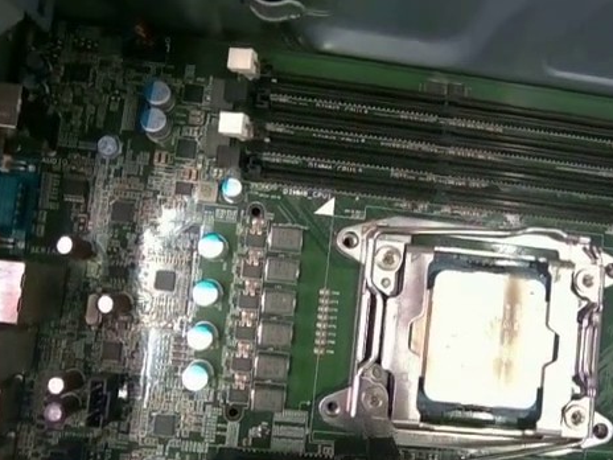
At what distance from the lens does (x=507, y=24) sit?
0.15 meters

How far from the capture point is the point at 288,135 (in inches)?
6.93

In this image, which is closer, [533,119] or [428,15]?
[428,15]

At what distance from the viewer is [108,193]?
176mm

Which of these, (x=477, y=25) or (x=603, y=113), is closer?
(x=477, y=25)

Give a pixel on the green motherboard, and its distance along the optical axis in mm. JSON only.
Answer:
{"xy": [307, 173], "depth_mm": 177}

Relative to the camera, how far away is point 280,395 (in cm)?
16.4

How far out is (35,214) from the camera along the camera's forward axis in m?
0.17

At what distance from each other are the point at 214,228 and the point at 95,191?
0.133ft

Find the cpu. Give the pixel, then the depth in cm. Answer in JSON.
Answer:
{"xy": [484, 339], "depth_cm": 16.7}

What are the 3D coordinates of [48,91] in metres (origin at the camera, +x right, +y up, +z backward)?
(-0.085, 0.045, -0.178)

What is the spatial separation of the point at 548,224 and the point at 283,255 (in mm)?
93

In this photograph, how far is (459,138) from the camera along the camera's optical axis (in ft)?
0.59

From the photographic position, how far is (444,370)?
166 millimetres

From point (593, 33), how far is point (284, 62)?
0.318 ft

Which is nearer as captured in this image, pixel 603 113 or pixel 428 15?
pixel 428 15

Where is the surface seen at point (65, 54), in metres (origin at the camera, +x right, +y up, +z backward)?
(-0.080, 0.058, -0.180)

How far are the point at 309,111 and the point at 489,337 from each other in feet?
0.31

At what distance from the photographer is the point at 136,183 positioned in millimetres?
176
